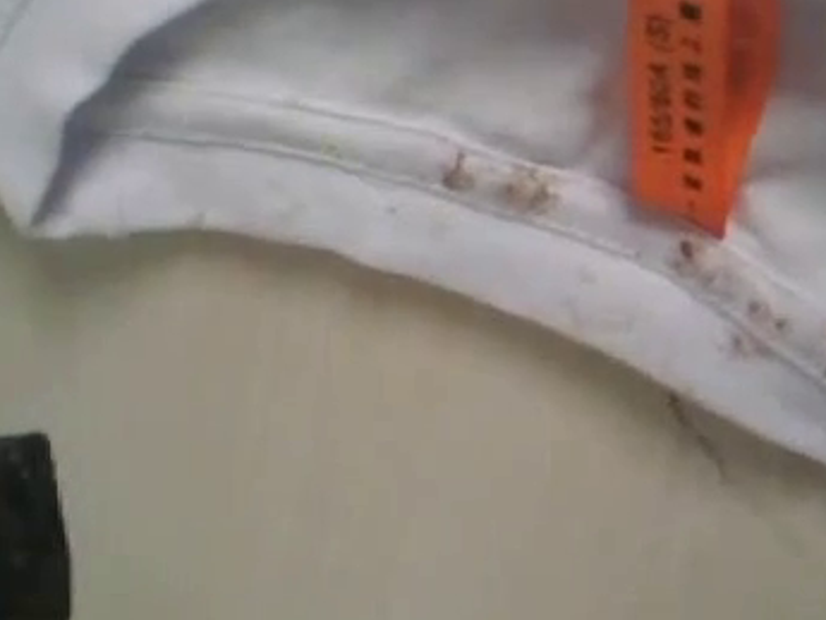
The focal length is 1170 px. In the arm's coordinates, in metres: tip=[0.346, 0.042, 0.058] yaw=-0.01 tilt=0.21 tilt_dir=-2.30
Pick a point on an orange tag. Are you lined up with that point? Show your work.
Orange tag: at (702, 82)
Where the gripper would land: (586, 157)
Error right in the picture: about 0.017 m
Error up in the picture: about 0.020 m
Picture right, in the arm's axes = (cos(yaw), sin(yaw)) = (cos(-0.01), sin(-0.01)) = (1.000, -0.010)
Picture up, in the arm's axes = (-sin(yaw), cos(yaw)) = (0.010, 1.000)
Move = error right * picture right + error up * picture up = 0.017 * (1.000, -0.010) + 0.020 * (0.010, 1.000) = (0.017, 0.020) m
Goal = tip + move = (0.346, 0.042) + (0.017, 0.020) = (0.363, 0.062) m
Length of the move = sqrt(0.017^2 + 0.020^2) = 0.026 m
Lined up (within 0.02 m)? 0.026 >= 0.02, so no
